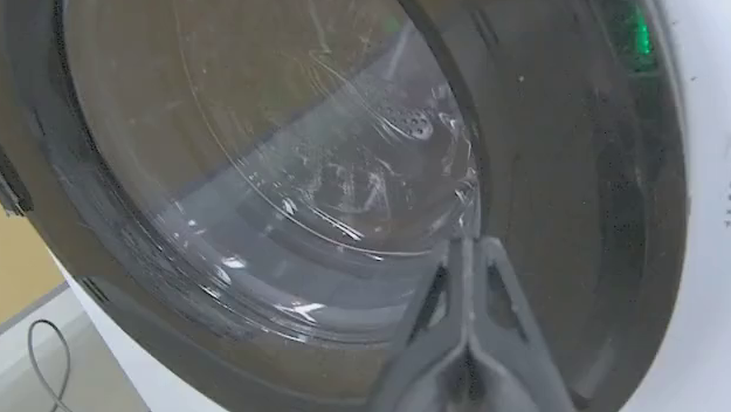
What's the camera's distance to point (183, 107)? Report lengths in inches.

17 in from the camera.

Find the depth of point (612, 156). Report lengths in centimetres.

The camera is 21 cm from point (612, 156).

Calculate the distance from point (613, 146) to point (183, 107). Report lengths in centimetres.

~31 cm

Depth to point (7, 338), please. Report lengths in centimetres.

Looks like 110 cm.

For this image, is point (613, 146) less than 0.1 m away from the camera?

No

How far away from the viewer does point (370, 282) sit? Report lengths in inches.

Close to 16 in.

